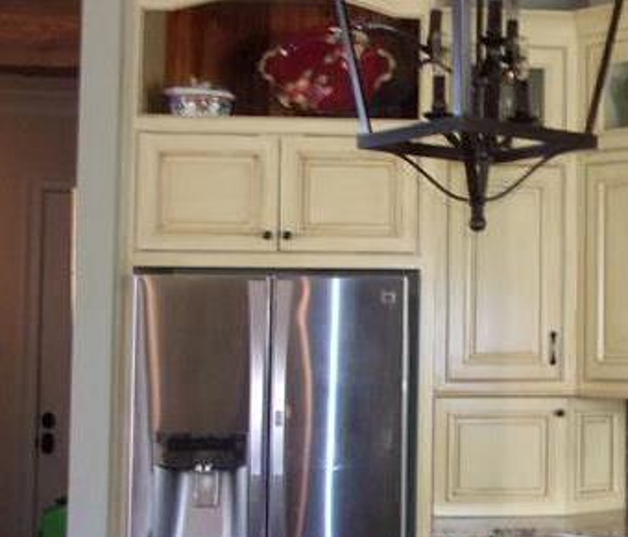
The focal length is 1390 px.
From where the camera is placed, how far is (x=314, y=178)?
13.4 feet

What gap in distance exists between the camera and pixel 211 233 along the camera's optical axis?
13.3 ft

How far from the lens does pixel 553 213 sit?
425 centimetres

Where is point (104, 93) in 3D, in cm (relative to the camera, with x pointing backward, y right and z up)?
(-395, -60, 50)

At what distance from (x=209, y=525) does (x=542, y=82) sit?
1677 millimetres

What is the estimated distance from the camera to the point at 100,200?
3.96m

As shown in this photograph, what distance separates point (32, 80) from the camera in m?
7.25

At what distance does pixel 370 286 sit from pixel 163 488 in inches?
31.7

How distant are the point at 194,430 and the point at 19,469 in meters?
3.77

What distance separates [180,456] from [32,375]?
12.2 ft

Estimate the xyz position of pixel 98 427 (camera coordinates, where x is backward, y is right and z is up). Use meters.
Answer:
(-3.93, -0.60, -0.44)

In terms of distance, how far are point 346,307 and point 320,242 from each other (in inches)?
8.7

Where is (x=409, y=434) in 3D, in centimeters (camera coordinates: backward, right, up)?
(-407, 28, -48)

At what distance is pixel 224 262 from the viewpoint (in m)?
4.07

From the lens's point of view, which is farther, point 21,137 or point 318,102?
point 21,137

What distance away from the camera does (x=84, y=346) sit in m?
3.93

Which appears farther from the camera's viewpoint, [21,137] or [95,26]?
[21,137]

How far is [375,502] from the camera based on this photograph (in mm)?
3985

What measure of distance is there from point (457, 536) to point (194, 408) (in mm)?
843

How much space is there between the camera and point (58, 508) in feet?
21.6

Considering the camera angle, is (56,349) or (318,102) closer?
(318,102)
